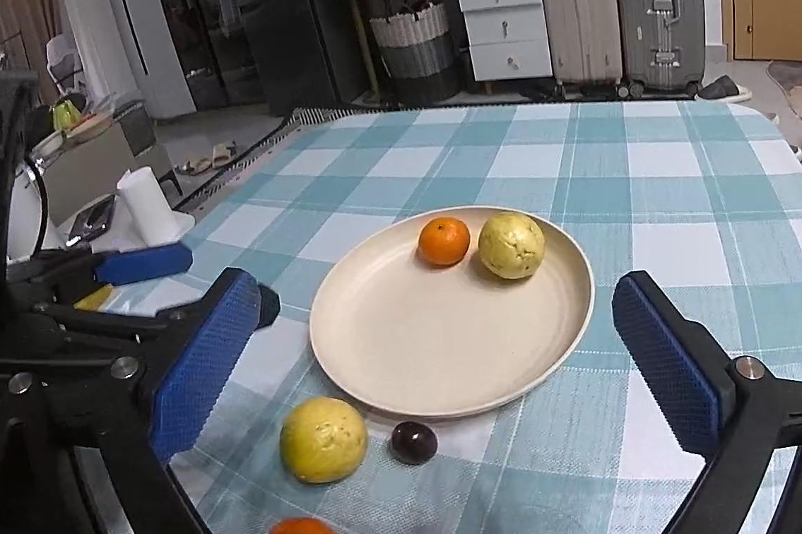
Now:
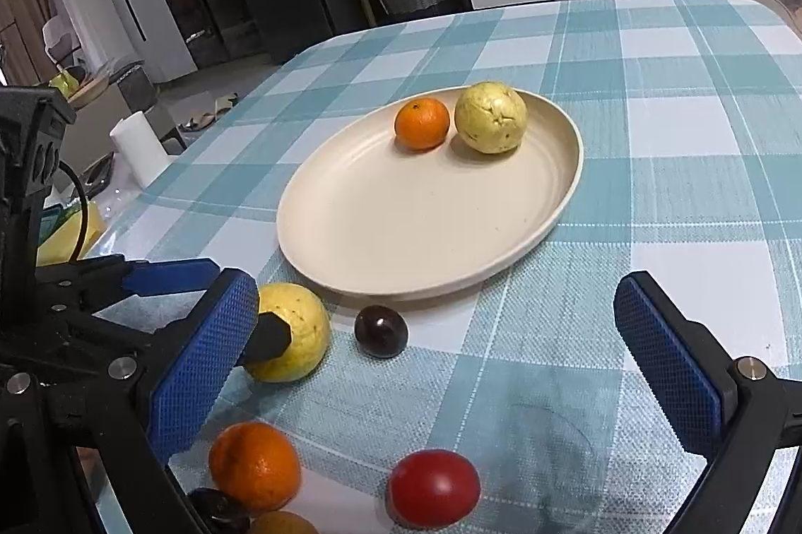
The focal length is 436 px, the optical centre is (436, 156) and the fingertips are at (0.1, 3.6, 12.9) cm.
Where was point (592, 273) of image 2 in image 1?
[595, 396]
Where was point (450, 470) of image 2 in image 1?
out of view
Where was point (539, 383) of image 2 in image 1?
[548, 488]
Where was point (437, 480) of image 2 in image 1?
out of view
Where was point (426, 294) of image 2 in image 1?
[451, 413]
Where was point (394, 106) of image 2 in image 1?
[417, 220]
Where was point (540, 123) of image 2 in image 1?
[555, 251]
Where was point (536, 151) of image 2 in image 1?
[551, 279]
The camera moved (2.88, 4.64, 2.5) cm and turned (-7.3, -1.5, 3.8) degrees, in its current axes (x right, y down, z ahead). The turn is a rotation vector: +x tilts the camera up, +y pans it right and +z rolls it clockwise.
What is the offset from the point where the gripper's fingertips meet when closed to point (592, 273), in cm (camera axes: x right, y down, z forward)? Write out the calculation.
In image 1: (595, 396)
Lens distortion: too large to triangulate
Depth: about 19.6 cm
Right of the camera: about 7.5 cm
Down from the camera: about 5.6 cm
From the fingertips = (right, down, depth) - fingertips = (7.5, 5.6, 19.6) - (0.1, 3.6, 12.9) = (7.4, 2.0, 6.7) cm
Between the fingers? no
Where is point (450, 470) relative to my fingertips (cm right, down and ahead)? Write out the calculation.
In image 1: out of view, so can't triangulate
Depth: about 11.6 cm
Right of the camera: about 0.4 cm
Down from the camera: about 10.3 cm
From the fingertips = (right, down, depth) - fingertips = (0.4, 10.3, 11.6) - (0.1, 3.6, 12.9) = (0.3, 6.7, -1.3) cm
Between the fingers? no
